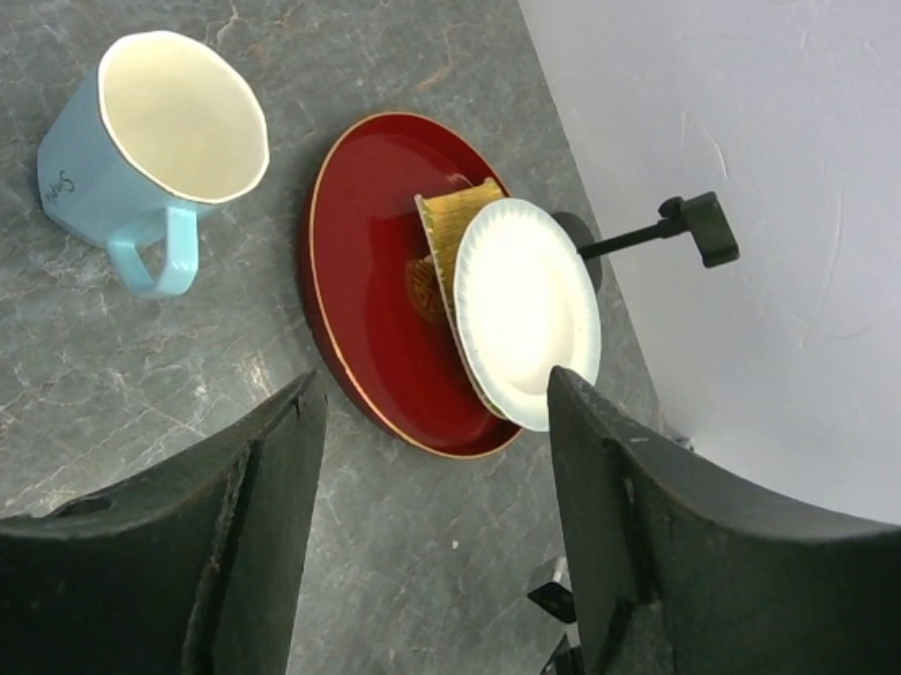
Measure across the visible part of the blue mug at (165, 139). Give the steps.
Actual size ~ 11.4 cm
Edges: (94, 244), (220, 59)
Apparent size = sqrt((220 - 94)**2 + (244 - 59)**2) = 224 px
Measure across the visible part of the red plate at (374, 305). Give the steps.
Actual size ~ 28.0 cm
Edges: (398, 113), (414, 444)
Apparent size = sqrt((414 - 398)**2 + (444 - 113)**2) = 331 px
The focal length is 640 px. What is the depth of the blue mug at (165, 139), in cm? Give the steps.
Depth = focal length * actual size / apparent size = 640 * 11.4 / 224 = 32.6 cm
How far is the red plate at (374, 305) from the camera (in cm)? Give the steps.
Depth = focal length * actual size / apparent size = 640 * 28.0 / 331 = 54.1 cm
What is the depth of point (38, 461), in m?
0.308
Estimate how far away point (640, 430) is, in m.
0.101
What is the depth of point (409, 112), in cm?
55.5
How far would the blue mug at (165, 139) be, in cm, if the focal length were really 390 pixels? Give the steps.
Depth = focal length * actual size / apparent size = 390 * 11.4 / 224 = 19.8 cm
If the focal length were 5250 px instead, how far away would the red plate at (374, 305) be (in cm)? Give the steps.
Depth = focal length * actual size / apparent size = 5250 * 28.0 / 331 = 444.1 cm
